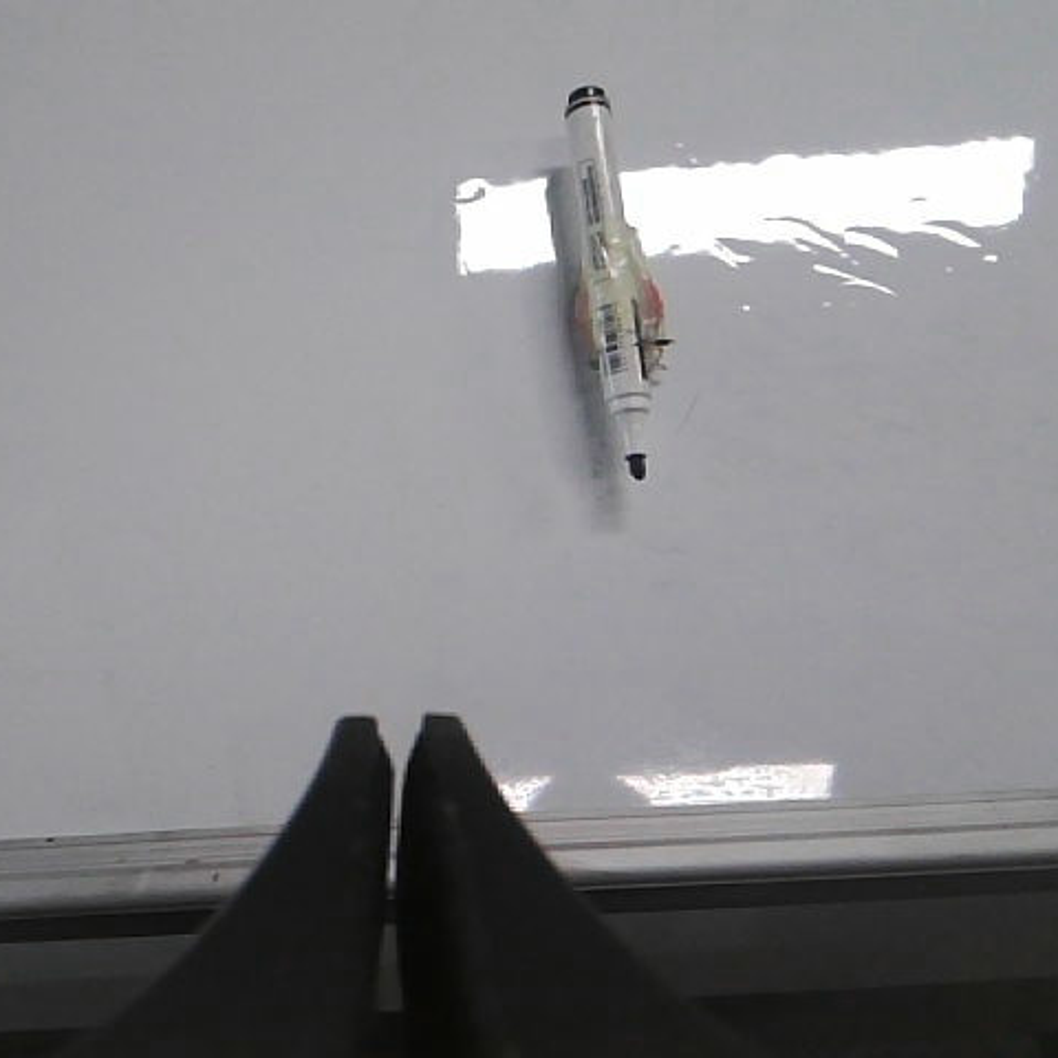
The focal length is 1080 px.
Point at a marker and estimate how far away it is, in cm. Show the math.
Position in the image: (624, 298)
Edge pixels: (585, 288), (648, 276)
Apparent size = √((648 - 585)² + (288 - 276)²) = 64 px
True size ≈ 2.1 cm
Depth = focal length × true size / apparent size = 1080 × 2.1 / 64 = 35.4 cm
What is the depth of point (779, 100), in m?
0.40
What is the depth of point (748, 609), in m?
0.34
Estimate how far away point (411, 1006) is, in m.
0.10
